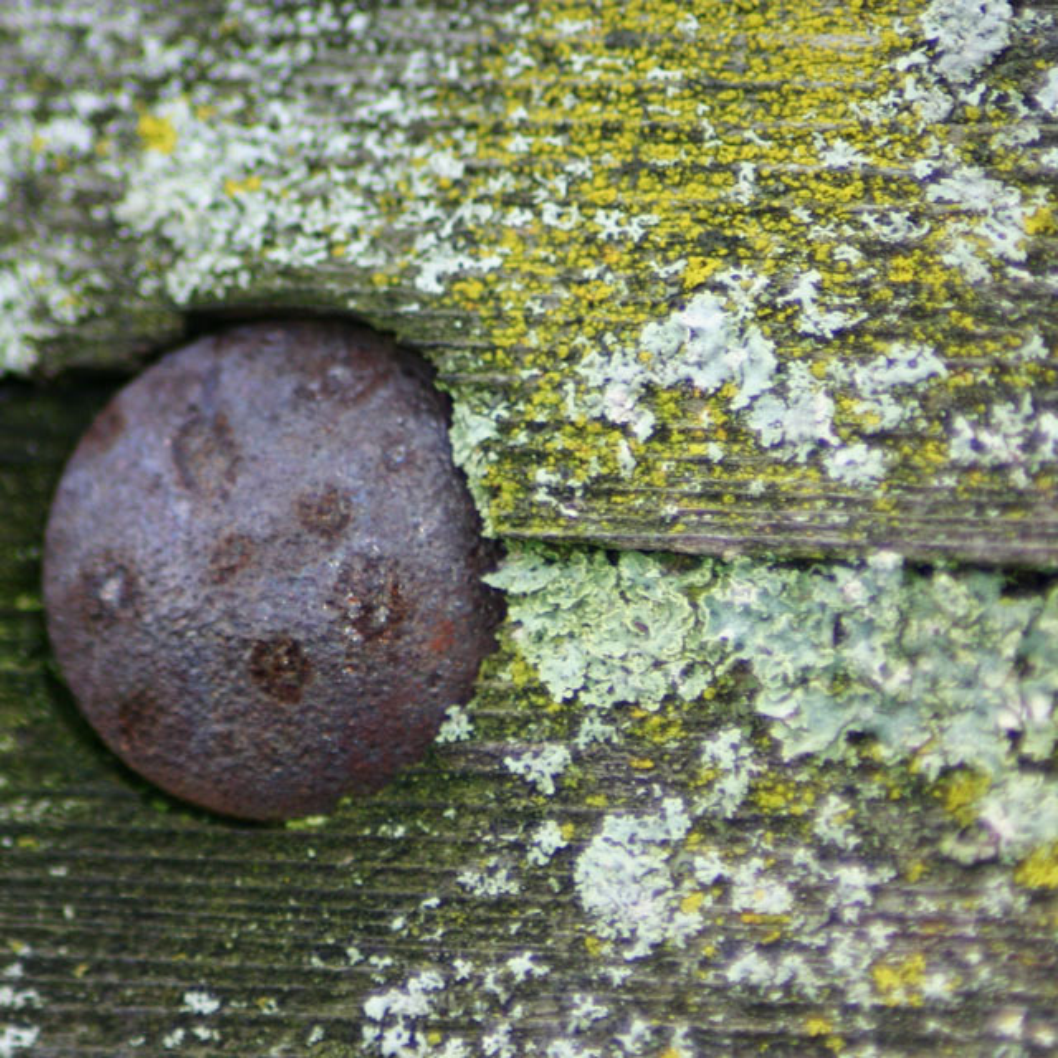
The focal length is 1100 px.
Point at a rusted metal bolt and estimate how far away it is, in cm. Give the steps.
Pixel: (268, 571)
Edge pixels: (248, 814), (293, 323)
Span in pixels = √((293 − 248)² + (814 − 323)²) = 493 px
Real span ≈ 2.5 cm
Distance = focal length × real span / span in pixels = 1100 × 2.5 / 493 = 5.6 cm
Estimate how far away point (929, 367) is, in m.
0.055
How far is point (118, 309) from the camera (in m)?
0.061
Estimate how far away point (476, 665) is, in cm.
5.7
